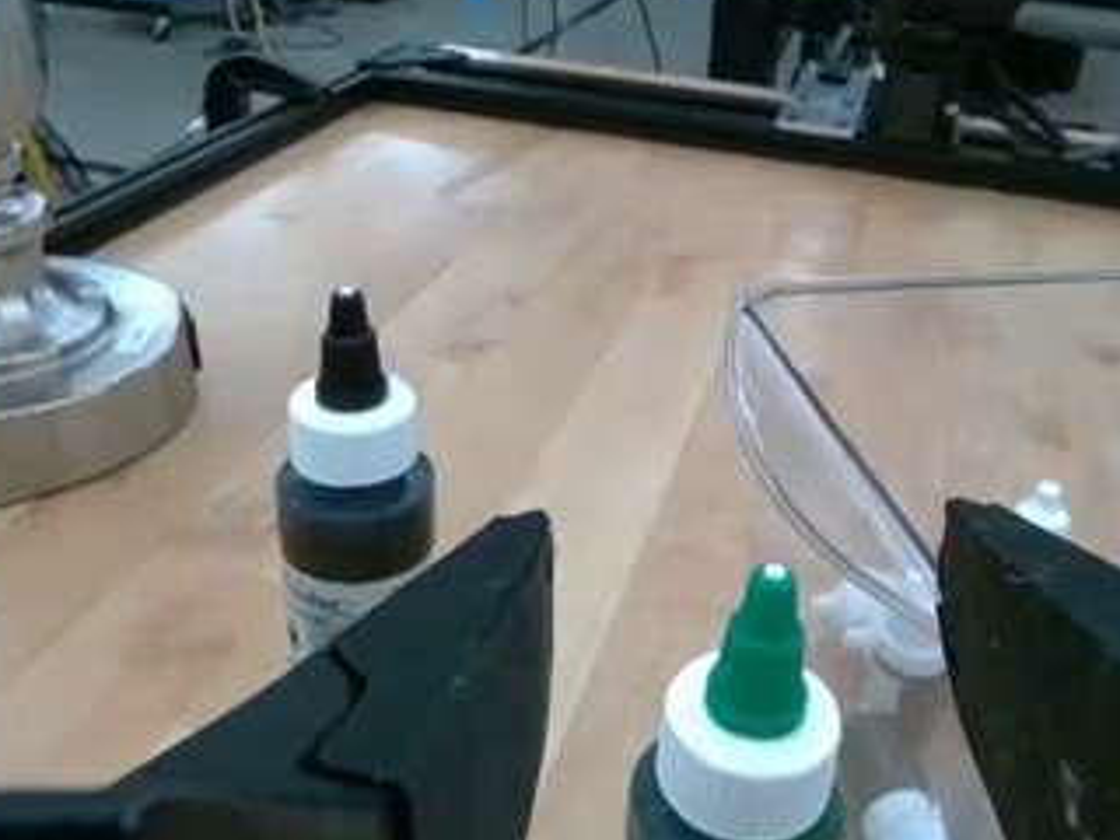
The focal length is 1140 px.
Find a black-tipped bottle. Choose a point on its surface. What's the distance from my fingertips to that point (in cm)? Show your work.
Where the fingertips would meet: at (737, 537), depth: about 11.0 cm
Black-tipped bottle: at (355, 488), depth: about 23.9 cm
Ahead = object depth - fingertip depth = 23.9 - 11.0 = 12.9 cm
Right of the fingertips: about -6.8 cm
Down from the fingertips: about 1.2 cm
Distance = sqrt(ahead^2 + right^2 + down^2) = sqrt(12.9^2 + (-6.8)^2 + 1.2^2) = 14.6 cm
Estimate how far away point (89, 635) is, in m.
0.302
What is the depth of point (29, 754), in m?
0.267
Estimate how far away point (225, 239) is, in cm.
53.5
